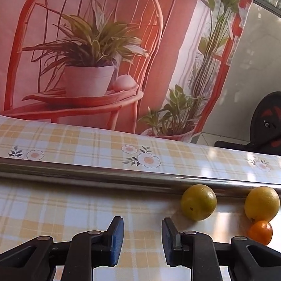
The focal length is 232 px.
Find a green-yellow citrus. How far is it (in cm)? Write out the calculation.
Position in the image: (198, 202)
Edges: (184, 216), (211, 189)
Size in pixels = sqrt((211 - 184)^2 + (216 - 189)^2) = 38 px
Actual size ≈ 4.8 cm
Distance from the camera = focal length * actual size / size in pixels = 232 * 4.8 / 38 = 29.3 cm
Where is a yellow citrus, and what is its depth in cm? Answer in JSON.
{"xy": [262, 203], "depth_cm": 28.8}
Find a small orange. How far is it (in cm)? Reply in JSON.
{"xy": [260, 232], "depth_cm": 26.8}
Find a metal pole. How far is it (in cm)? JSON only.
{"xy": [96, 172], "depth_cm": 28.4}
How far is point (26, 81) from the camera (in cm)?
42.7
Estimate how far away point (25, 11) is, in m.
0.319
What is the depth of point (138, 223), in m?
0.271
